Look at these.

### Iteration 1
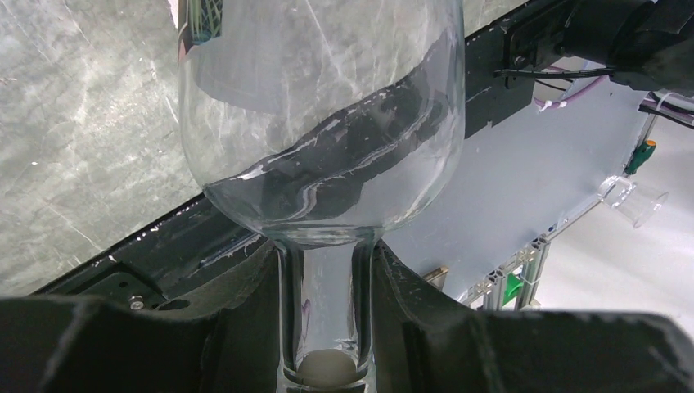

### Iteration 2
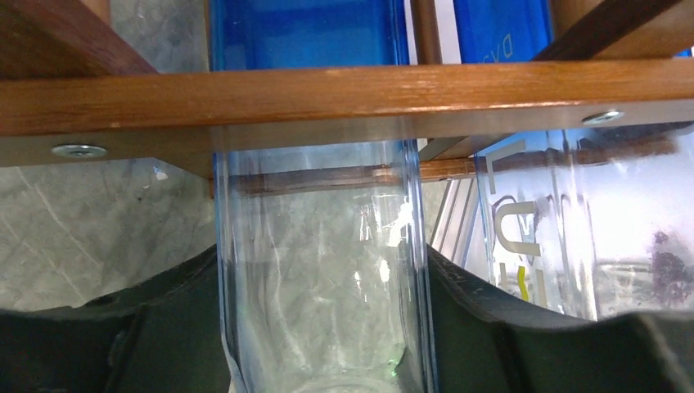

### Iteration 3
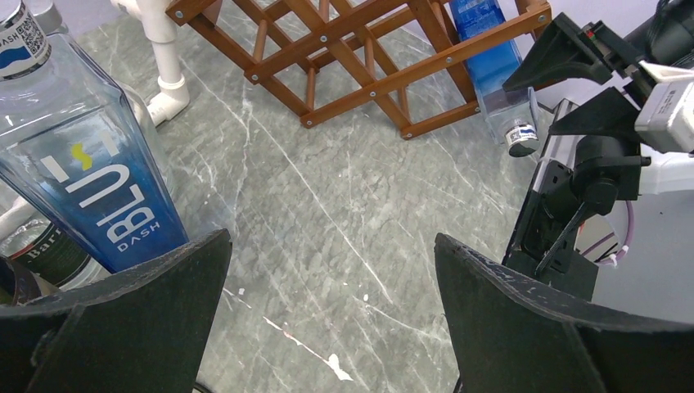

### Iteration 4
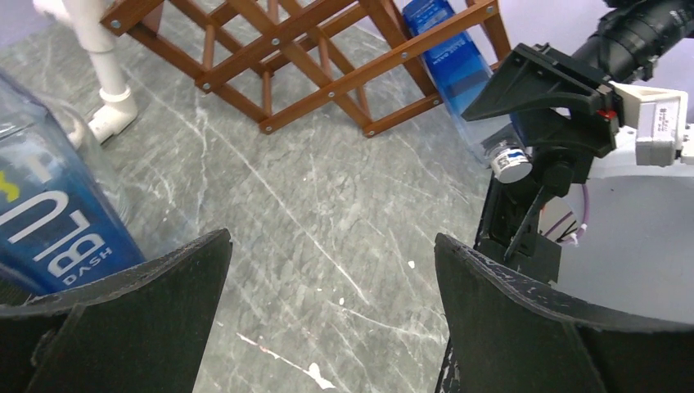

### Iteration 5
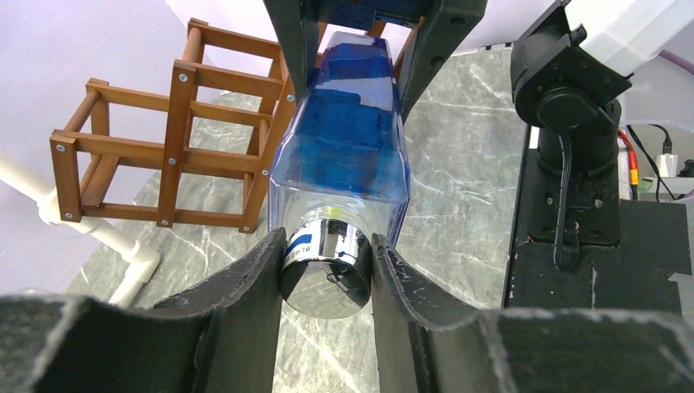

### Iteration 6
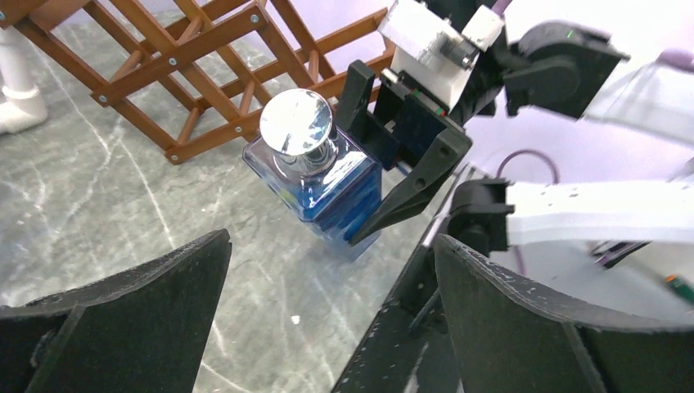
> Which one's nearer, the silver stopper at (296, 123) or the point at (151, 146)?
the silver stopper at (296, 123)
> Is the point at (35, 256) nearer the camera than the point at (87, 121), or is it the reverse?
the point at (35, 256)
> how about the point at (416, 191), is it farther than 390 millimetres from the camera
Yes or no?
no
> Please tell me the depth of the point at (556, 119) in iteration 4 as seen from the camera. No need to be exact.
377 millimetres
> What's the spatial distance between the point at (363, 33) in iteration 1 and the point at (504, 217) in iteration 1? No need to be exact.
567 millimetres
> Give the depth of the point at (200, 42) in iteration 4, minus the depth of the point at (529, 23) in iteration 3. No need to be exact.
199 millimetres
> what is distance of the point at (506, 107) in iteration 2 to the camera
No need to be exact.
64 millimetres
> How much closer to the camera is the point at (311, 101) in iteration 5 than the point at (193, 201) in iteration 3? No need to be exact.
260 millimetres
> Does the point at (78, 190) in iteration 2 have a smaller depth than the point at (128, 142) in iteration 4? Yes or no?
yes
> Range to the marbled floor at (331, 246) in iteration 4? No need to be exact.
444 millimetres
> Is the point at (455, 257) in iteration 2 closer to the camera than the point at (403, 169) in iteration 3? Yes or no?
yes
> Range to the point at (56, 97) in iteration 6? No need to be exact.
494 millimetres
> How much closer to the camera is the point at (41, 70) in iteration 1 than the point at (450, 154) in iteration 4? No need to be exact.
384 millimetres
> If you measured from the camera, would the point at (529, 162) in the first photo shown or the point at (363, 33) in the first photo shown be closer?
the point at (363, 33) in the first photo shown
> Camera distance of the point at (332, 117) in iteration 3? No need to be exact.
509 millimetres
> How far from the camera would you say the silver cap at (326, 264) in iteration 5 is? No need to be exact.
120 millimetres
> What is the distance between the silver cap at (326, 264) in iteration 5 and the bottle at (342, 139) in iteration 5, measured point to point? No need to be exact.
59 millimetres
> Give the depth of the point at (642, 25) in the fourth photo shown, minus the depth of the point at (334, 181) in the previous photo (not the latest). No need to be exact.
165 millimetres
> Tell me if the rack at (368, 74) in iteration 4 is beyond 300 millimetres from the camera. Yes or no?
yes
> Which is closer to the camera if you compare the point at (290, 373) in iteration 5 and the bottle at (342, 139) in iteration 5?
the bottle at (342, 139) in iteration 5
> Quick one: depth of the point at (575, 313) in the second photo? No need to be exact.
116 millimetres
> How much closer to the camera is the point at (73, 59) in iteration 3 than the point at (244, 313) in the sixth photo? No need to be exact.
219 millimetres
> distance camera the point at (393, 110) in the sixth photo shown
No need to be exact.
303 millimetres
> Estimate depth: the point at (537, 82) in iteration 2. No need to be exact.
64 millimetres
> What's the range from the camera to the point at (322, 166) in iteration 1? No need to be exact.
100 millimetres
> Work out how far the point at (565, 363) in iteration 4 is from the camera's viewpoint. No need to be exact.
61 millimetres
